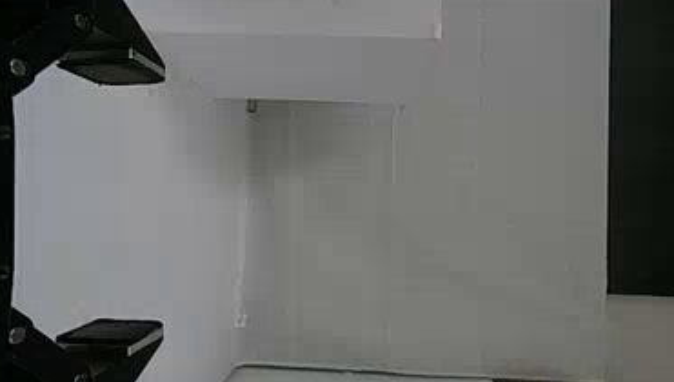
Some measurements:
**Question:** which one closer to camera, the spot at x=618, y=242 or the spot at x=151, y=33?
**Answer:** The spot at x=151, y=33 is nearer.

